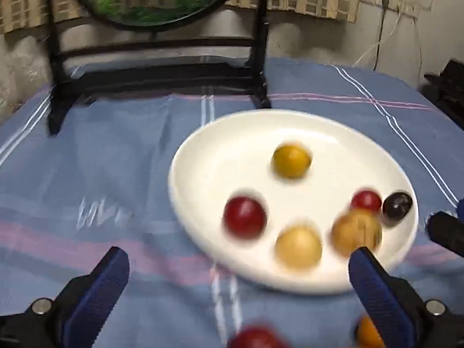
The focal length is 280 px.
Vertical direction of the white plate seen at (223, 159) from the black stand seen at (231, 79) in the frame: down
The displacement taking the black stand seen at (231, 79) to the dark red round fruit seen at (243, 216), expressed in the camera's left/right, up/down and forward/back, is 0.6 inches right, 7.4 inches down and 9.2 inches back.
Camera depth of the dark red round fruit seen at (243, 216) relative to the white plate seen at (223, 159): closer.
